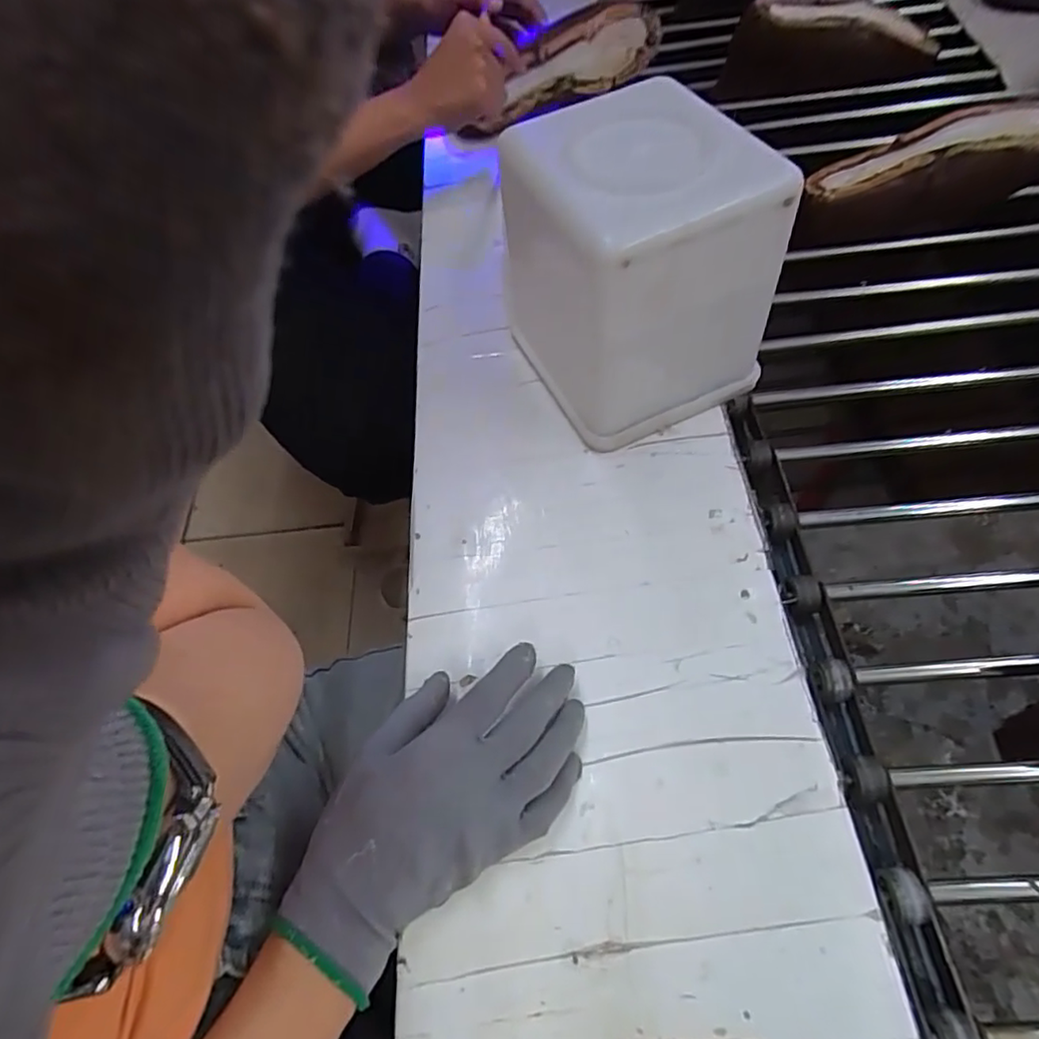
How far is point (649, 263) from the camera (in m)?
0.36
